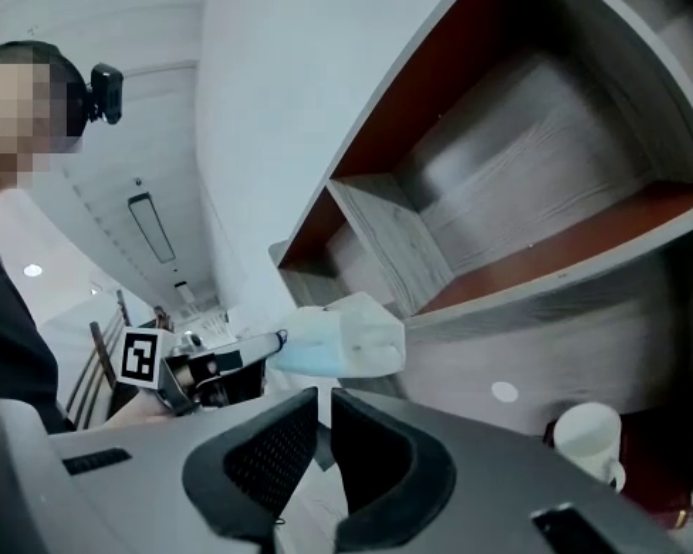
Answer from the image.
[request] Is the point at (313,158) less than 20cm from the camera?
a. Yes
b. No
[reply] b.
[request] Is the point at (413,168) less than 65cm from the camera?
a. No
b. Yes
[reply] b.
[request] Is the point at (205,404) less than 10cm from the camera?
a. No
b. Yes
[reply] a.
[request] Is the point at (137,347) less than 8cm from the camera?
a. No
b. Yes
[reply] a.
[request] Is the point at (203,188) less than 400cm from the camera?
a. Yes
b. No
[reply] a.
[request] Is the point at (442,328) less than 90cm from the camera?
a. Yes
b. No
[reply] a.
